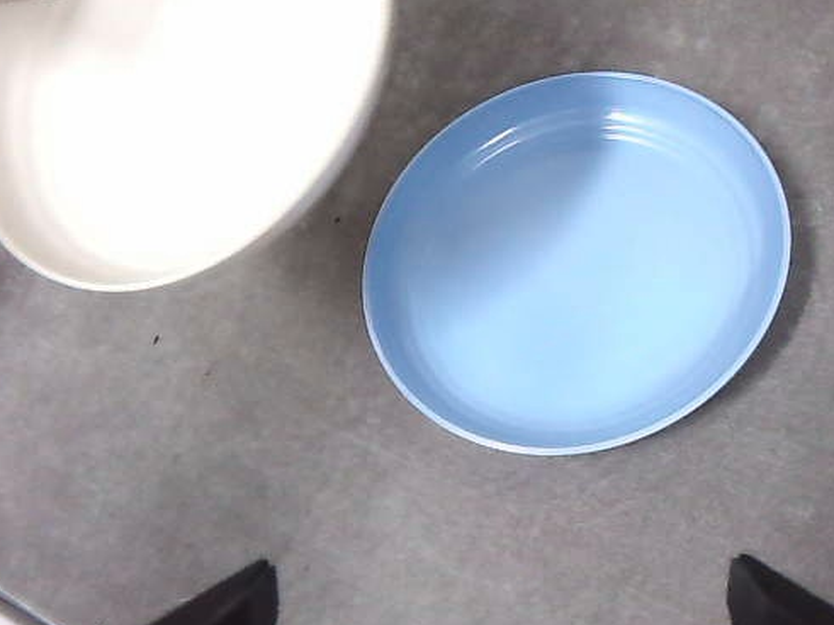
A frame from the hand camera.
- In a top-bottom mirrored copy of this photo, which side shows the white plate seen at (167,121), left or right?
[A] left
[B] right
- A
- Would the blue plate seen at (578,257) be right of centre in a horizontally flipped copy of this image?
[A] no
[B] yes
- A
